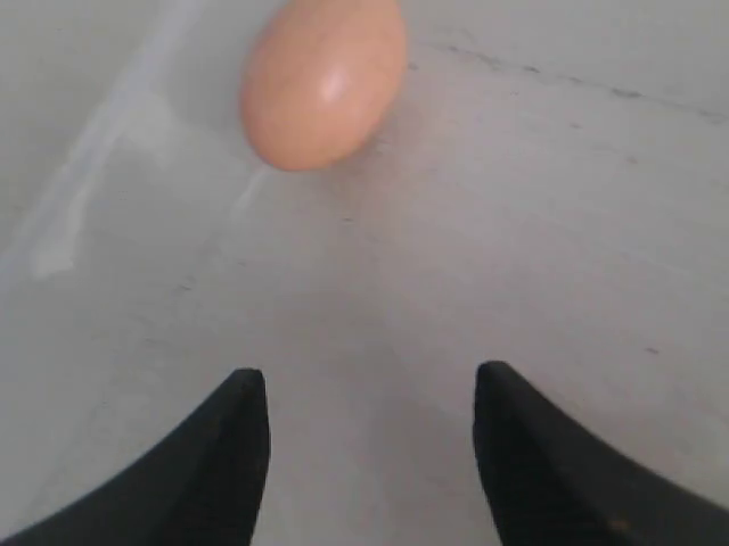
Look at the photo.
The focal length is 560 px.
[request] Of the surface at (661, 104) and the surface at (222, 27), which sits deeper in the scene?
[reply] The surface at (222, 27).
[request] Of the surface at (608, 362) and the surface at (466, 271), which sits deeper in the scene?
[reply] The surface at (466, 271).
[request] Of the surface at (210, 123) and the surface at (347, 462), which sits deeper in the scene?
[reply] The surface at (210, 123).
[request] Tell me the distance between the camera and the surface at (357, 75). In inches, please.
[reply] ~5.8 inches.
